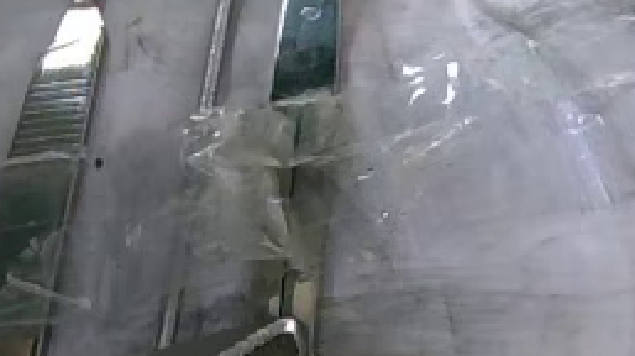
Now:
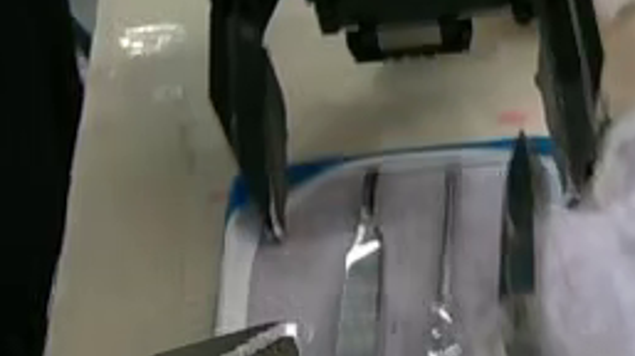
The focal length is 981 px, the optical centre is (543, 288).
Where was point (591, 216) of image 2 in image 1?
out of view
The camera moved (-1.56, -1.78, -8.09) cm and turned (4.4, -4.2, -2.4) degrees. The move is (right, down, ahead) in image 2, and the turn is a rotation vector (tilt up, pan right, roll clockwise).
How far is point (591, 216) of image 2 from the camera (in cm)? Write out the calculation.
Match in image 1: out of view, so can't triangulate
Estimated depth ≈ 23.7 cm
